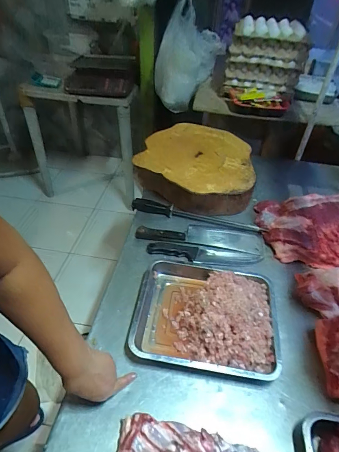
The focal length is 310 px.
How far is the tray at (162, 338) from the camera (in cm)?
67.5
